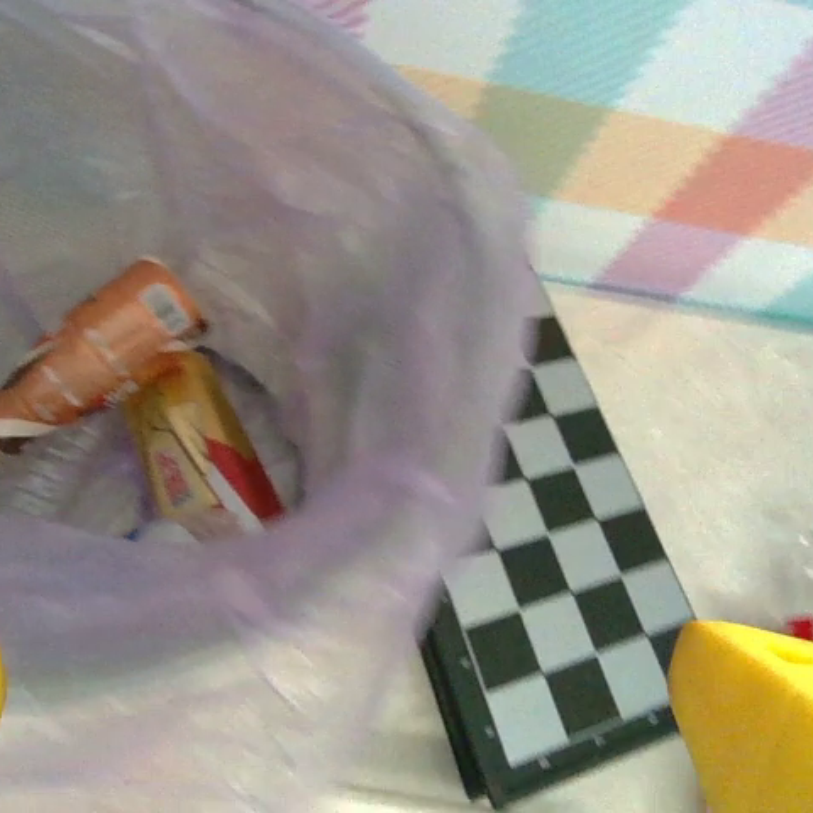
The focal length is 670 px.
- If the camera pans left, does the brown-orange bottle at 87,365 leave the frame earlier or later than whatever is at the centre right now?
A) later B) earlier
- A
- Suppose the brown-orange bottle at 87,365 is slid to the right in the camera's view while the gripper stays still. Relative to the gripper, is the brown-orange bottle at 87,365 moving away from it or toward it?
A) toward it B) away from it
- A
